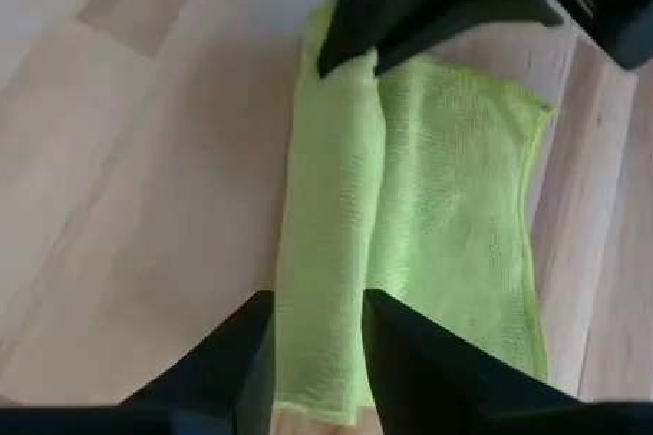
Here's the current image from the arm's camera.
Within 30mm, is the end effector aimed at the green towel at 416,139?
no
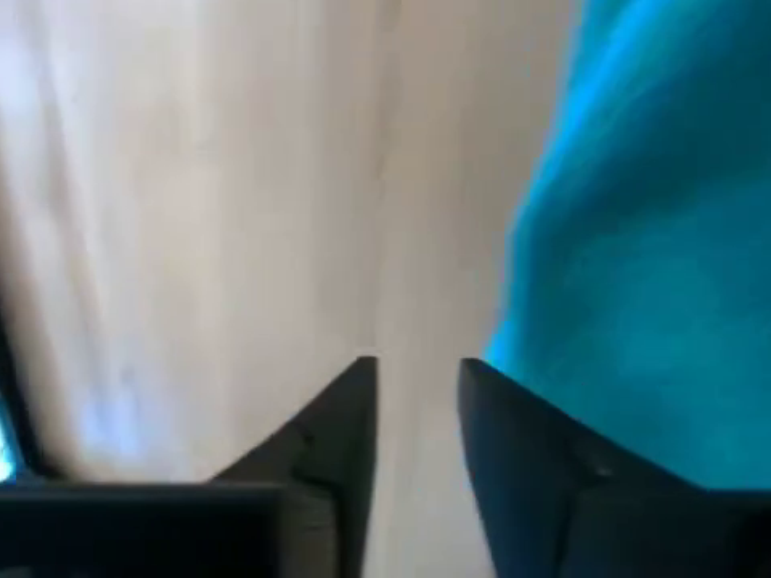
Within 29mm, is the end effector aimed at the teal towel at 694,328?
no
